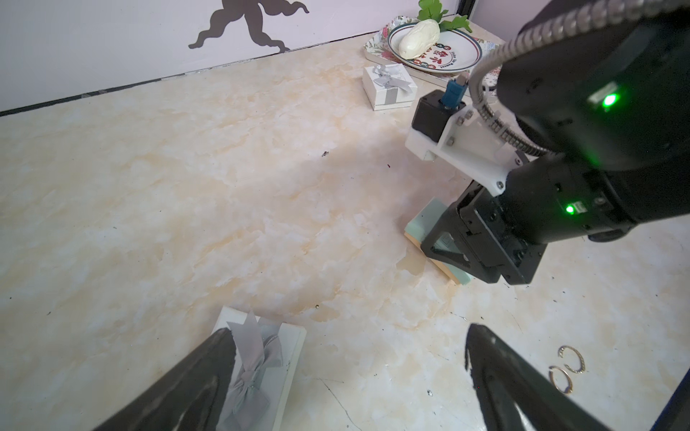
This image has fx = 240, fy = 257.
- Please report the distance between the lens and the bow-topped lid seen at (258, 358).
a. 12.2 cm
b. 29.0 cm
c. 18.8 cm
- c. 18.8 cm
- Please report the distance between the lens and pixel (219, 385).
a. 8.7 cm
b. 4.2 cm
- a. 8.7 cm
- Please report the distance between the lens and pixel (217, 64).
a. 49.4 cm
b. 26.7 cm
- a. 49.4 cm
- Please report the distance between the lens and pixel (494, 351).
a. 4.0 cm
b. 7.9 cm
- b. 7.9 cm
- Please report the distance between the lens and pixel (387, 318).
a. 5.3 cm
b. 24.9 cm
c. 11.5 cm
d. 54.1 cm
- b. 24.9 cm
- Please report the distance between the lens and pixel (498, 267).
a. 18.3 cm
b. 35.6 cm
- a. 18.3 cm
